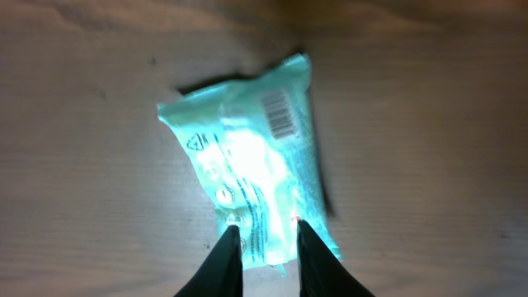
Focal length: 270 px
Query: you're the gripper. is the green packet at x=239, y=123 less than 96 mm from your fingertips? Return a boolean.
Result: True
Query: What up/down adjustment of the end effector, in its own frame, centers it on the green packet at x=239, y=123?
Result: Up: 23 mm
